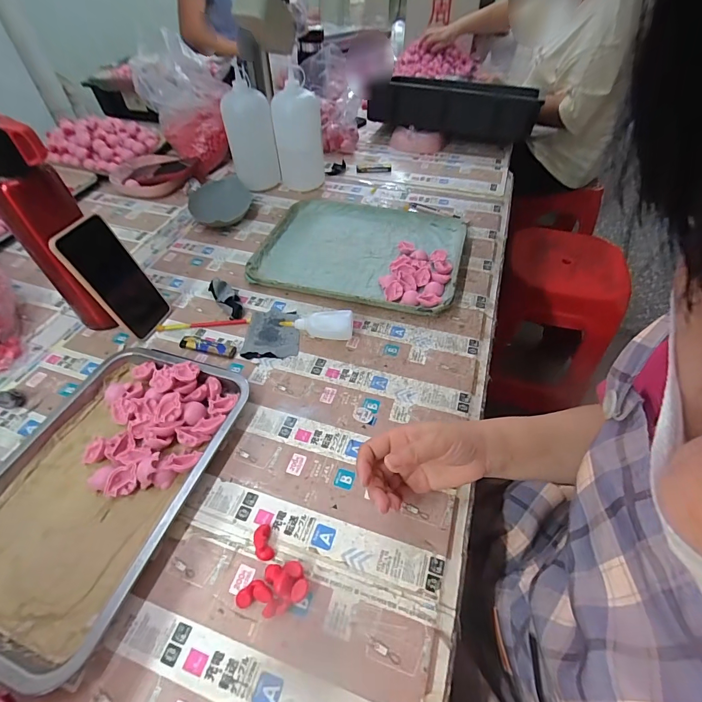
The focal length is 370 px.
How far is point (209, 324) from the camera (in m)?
0.552
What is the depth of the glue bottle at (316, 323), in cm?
53.0
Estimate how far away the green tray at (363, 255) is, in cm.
65.1
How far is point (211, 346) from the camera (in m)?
0.513
